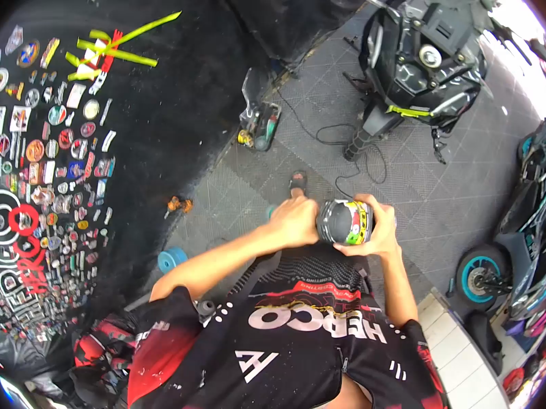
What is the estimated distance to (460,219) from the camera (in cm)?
118.5

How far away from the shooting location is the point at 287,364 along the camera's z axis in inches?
6.91

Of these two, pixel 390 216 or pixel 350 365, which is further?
pixel 390 216

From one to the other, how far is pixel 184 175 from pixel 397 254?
1.494 m

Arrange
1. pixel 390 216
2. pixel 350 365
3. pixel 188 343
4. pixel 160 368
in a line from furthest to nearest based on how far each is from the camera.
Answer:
1. pixel 390 216
2. pixel 188 343
3. pixel 350 365
4. pixel 160 368

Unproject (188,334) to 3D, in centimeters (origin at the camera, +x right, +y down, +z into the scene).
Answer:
(-11.0, 17.0, 22.1)

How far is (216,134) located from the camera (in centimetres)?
140.4

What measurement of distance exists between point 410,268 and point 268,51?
73.09 inches

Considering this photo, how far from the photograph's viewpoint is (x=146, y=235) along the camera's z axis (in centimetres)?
149.2

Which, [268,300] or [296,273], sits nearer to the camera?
[268,300]

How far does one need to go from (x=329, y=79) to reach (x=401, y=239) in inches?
52.00

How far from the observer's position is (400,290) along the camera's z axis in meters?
0.347

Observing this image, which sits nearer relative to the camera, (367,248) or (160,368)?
(160,368)

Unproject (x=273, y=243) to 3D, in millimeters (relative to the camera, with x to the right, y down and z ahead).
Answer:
(1, 66, 355)

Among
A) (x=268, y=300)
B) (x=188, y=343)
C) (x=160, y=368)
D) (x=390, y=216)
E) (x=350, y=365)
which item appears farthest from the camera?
(x=390, y=216)

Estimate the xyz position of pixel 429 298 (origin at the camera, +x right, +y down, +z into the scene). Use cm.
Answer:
(120.8, 72.6, 117.0)

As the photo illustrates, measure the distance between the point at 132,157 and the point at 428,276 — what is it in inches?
84.41

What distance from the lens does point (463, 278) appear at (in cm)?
111.5

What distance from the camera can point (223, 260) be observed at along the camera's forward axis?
34.3 centimetres

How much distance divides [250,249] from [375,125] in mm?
844

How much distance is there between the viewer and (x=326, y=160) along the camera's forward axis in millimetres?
1434

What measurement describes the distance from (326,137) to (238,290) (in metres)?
1.318

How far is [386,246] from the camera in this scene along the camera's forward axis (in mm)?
347
